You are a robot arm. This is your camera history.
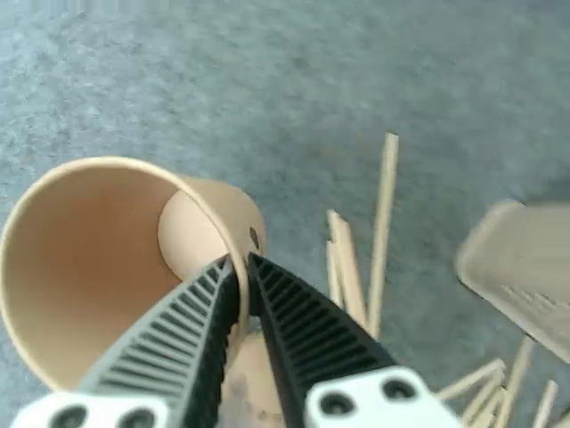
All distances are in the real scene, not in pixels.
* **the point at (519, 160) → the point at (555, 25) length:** 10.0 cm
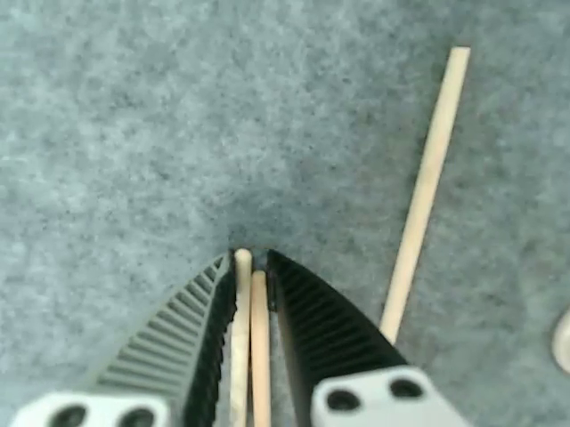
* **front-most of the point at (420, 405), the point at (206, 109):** the point at (420, 405)
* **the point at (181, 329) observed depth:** 9.3 cm
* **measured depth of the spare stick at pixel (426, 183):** 11.2 cm
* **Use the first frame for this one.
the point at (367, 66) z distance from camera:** 26.9 cm
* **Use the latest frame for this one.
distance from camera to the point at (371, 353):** 8.4 cm
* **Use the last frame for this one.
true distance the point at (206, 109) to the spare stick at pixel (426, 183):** 6.3 cm
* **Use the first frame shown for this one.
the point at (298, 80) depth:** 26.4 cm
